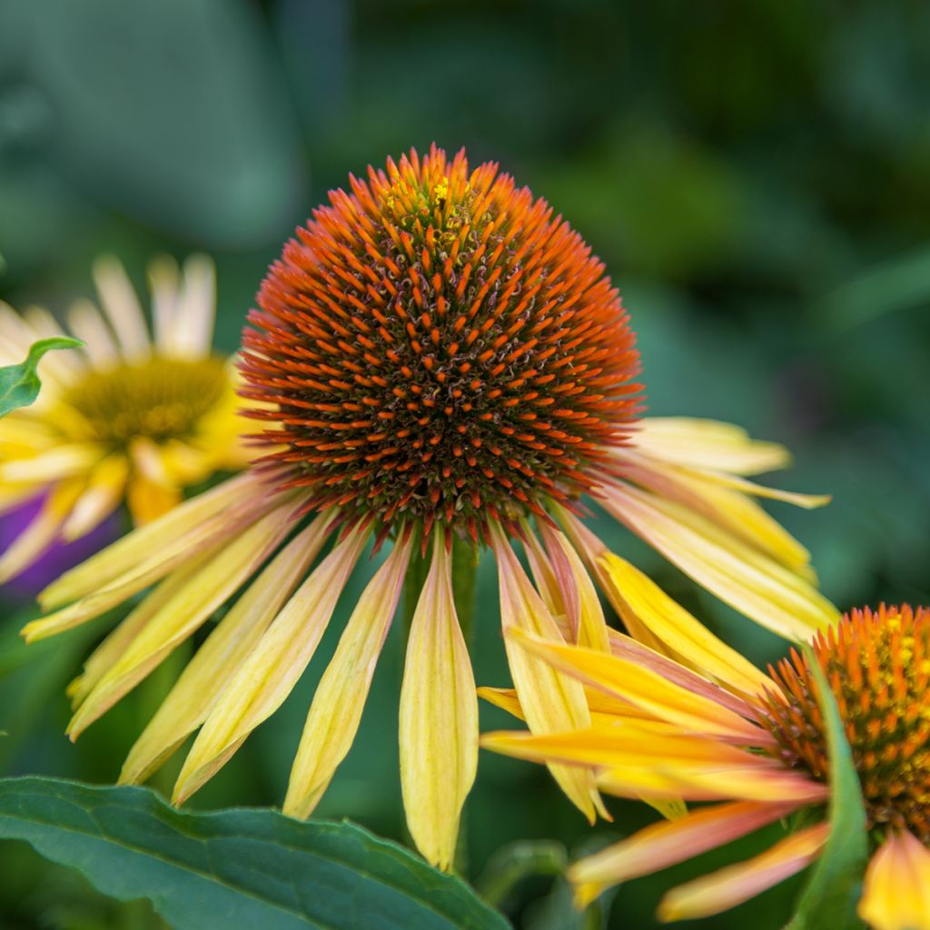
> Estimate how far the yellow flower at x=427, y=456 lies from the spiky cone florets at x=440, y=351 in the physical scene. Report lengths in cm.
1.2 centimetres.
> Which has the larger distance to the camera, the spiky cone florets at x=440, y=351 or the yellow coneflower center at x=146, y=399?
The yellow coneflower center.
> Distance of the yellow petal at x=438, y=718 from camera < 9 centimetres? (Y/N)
N.
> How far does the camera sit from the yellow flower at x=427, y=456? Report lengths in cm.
15.3 centimetres.
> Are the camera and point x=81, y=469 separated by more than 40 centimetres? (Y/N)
N.
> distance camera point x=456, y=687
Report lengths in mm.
143 millimetres.
